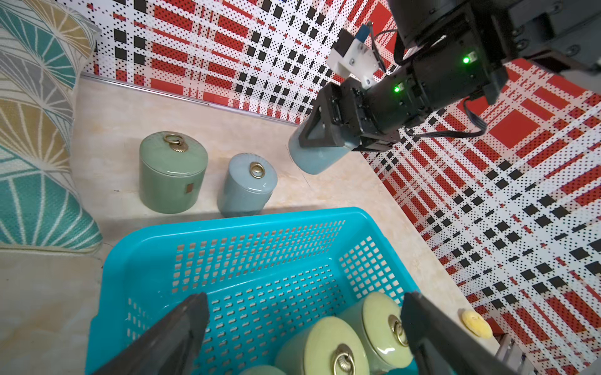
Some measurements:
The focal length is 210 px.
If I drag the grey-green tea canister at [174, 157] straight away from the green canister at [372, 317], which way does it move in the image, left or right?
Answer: left
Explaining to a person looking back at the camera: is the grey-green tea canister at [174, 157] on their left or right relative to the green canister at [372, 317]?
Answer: right
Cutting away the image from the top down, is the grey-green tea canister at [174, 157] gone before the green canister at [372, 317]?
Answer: yes
